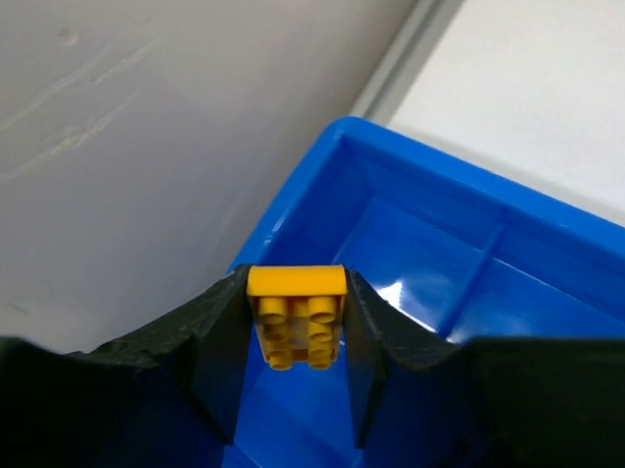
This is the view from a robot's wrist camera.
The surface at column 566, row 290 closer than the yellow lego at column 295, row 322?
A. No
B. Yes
A

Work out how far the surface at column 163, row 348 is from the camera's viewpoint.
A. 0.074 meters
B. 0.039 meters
A

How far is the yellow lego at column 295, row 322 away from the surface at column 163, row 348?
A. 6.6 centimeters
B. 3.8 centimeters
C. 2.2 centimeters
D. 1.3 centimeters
A

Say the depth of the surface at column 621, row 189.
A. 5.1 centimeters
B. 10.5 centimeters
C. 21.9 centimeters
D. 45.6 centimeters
C

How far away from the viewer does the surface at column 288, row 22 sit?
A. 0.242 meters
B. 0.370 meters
A

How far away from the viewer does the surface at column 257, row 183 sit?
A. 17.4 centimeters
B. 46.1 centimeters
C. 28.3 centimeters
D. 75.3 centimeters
C

